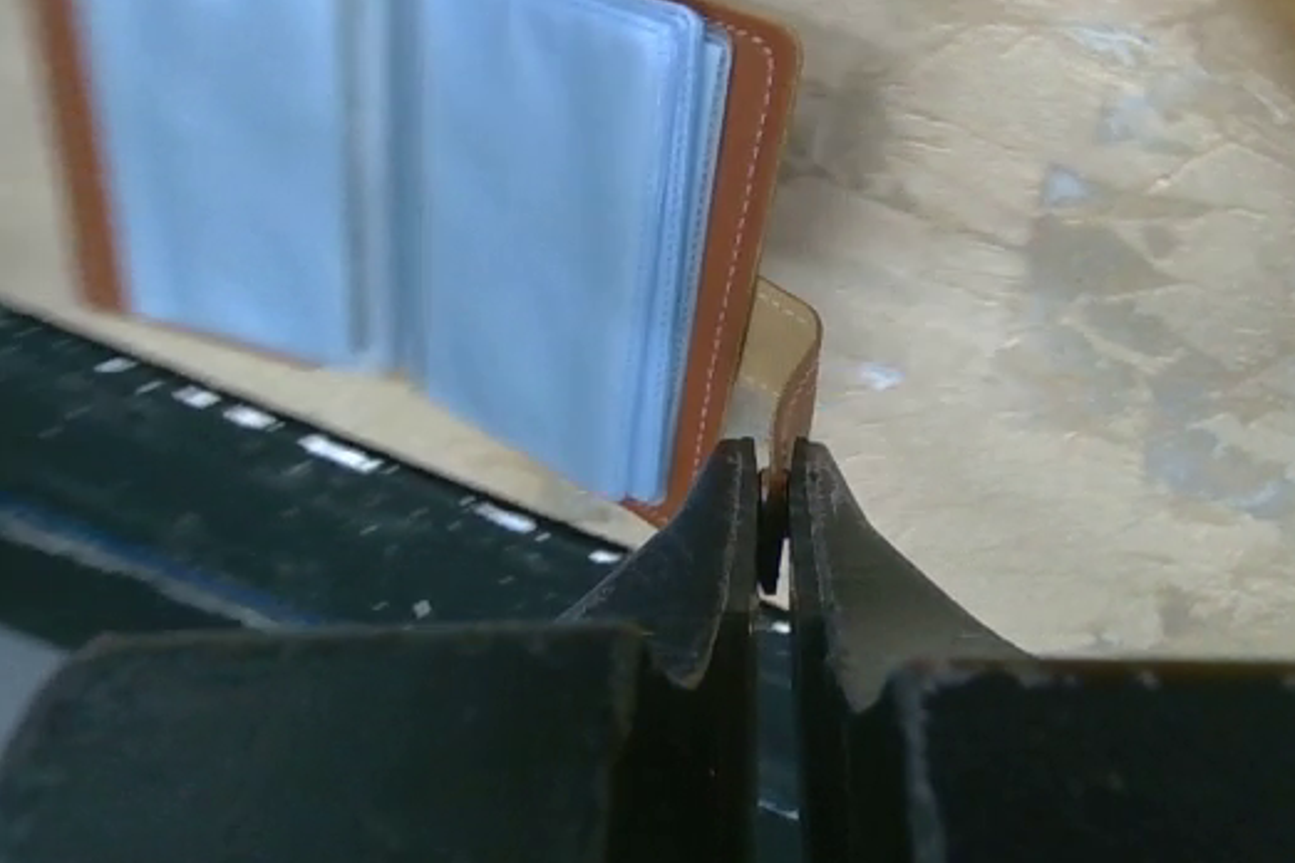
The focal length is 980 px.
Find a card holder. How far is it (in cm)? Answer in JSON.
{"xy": [378, 127], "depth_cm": 18.3}
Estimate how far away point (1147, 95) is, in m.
0.170
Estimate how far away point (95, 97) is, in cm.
19.2
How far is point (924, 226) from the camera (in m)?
0.188
